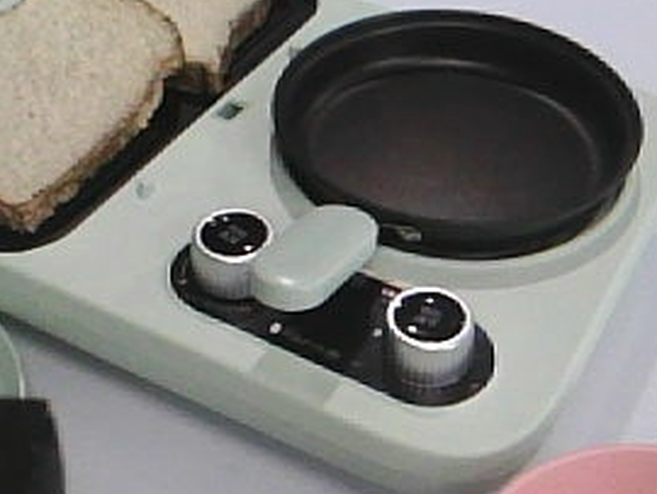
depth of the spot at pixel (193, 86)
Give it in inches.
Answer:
22.1 inches
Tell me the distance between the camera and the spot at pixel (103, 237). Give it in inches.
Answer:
19.2 inches
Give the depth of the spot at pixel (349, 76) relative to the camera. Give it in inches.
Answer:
22.6 inches
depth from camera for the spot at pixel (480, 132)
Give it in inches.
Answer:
21.7 inches
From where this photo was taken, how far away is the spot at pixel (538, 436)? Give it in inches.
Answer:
16.8 inches
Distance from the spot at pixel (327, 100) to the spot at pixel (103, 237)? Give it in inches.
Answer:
5.3 inches
